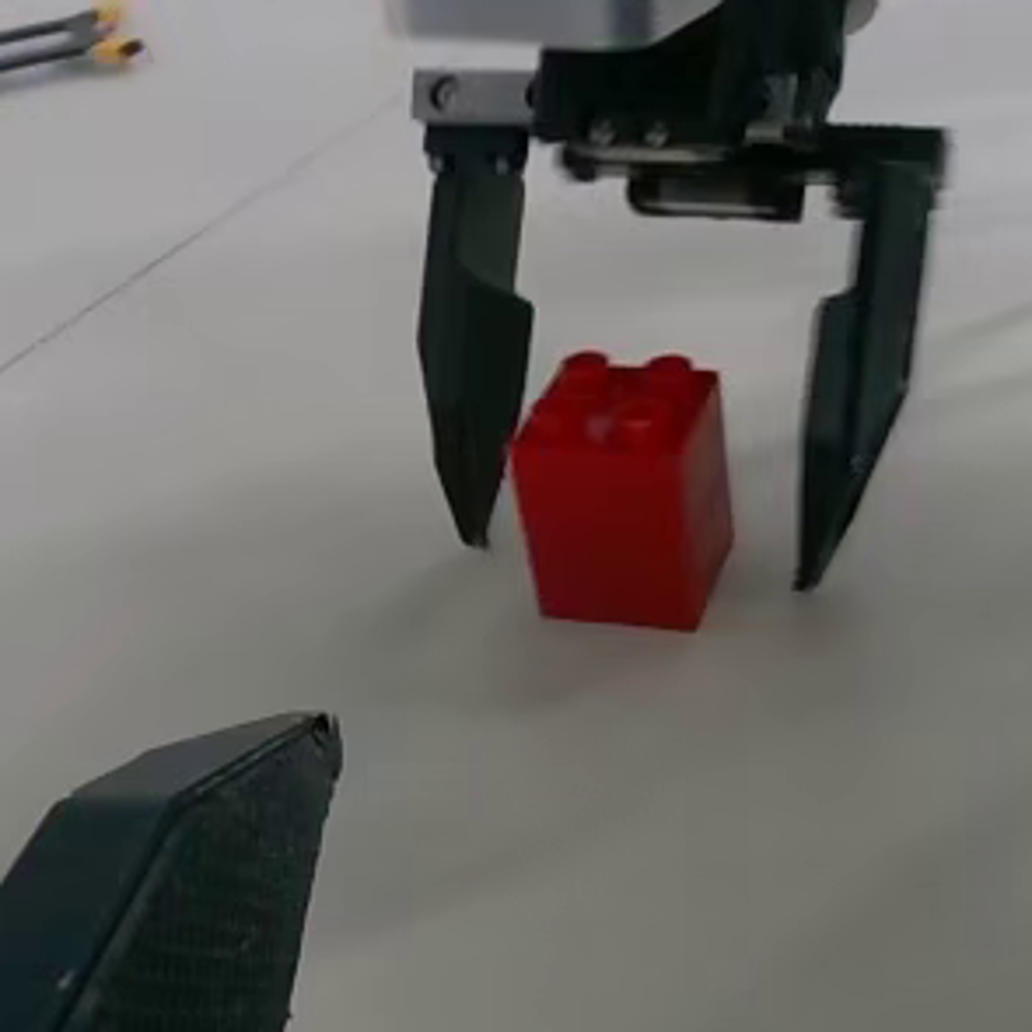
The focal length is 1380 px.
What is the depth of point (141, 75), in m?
0.646
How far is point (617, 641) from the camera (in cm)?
26.8
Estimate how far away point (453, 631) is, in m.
0.276
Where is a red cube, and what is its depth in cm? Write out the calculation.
Pixel: (617, 453)
Opposite edges: (622, 369), (622, 620)
Size in the image = 620 - 369 = 251 px
Real size ~ 4.8 cm
Depth = focal length * real size / size in the image = 1380 * 4.8 / 251 = 26.4 cm
